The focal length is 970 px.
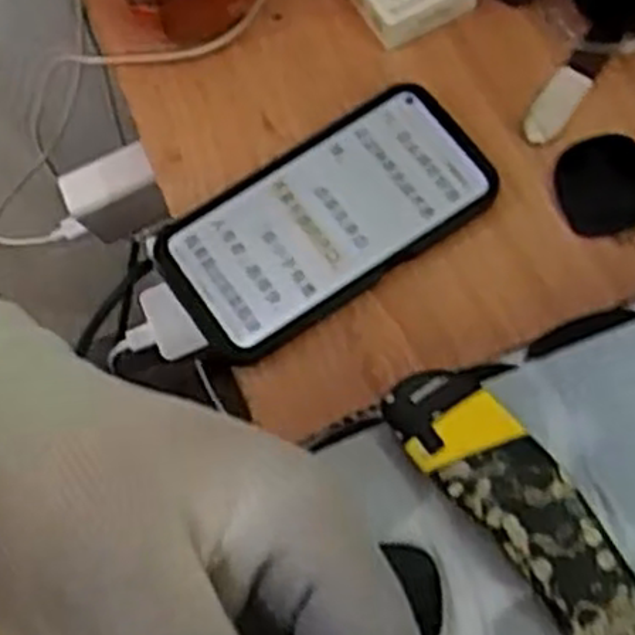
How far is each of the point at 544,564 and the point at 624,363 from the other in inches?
3.53

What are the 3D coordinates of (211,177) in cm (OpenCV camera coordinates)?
(-5.5, -7.2, 50.3)

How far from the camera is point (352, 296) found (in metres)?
0.478

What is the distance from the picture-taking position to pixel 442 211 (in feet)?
1.591

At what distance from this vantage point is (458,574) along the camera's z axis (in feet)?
1.212

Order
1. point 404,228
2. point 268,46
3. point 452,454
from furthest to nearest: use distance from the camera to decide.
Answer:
point 268,46
point 404,228
point 452,454

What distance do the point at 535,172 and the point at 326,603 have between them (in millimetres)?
355

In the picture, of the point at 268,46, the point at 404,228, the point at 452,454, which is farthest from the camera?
the point at 268,46

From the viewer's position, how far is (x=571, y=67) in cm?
52.8

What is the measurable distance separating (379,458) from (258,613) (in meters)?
0.187

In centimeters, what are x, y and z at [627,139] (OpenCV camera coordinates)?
(16.0, -9.2, 51.0)

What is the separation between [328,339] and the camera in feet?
1.561

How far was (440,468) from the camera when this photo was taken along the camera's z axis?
1.191 feet

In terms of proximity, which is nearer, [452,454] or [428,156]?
[452,454]

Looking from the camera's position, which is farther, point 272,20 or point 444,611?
point 272,20

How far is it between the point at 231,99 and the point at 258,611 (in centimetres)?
37.1

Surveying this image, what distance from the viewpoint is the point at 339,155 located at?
0.496 meters

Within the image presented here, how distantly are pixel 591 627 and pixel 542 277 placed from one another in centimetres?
19.3

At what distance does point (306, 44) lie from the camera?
536 mm

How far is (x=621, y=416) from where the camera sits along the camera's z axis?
383mm

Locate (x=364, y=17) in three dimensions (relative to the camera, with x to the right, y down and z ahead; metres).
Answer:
(0.025, -0.161, 0.527)

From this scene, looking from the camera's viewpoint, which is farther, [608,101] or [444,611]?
[608,101]

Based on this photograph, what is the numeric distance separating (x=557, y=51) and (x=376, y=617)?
1.357 feet
